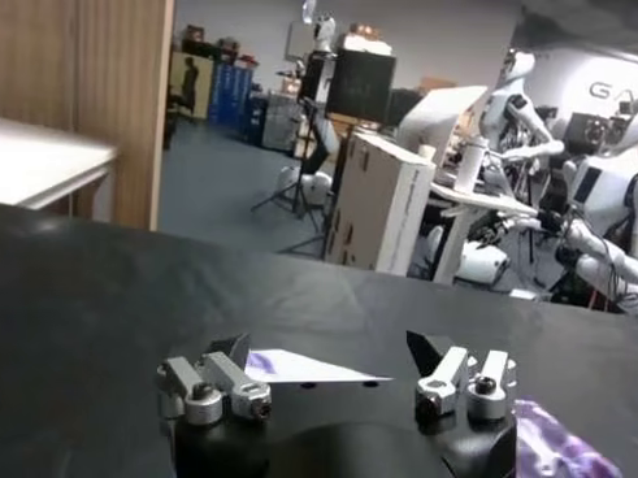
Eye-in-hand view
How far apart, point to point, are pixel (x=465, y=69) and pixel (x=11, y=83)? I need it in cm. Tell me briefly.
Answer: A string stretched from pixel (x=465, y=69) to pixel (x=11, y=83) would measure 675.4 cm.
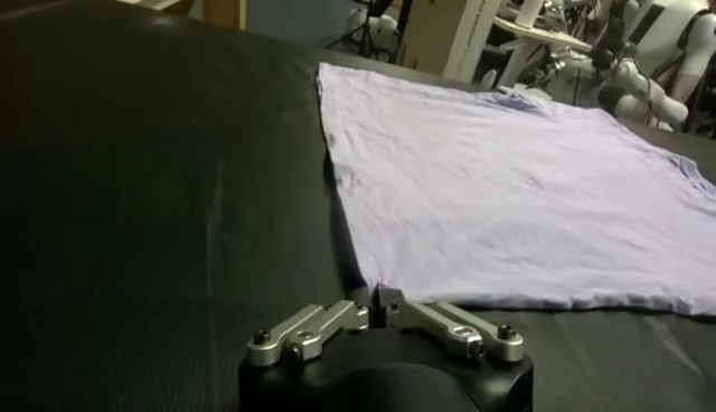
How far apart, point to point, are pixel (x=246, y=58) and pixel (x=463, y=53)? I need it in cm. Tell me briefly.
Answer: A string stretched from pixel (x=246, y=58) to pixel (x=463, y=53) would measure 98.5 cm.
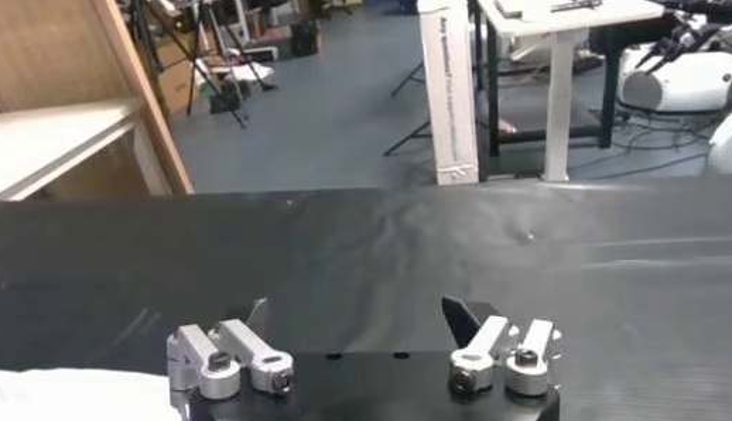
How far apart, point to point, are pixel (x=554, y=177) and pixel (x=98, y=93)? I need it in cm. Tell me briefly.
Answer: A string stretched from pixel (x=554, y=177) to pixel (x=98, y=93) would measure 152.5 cm.
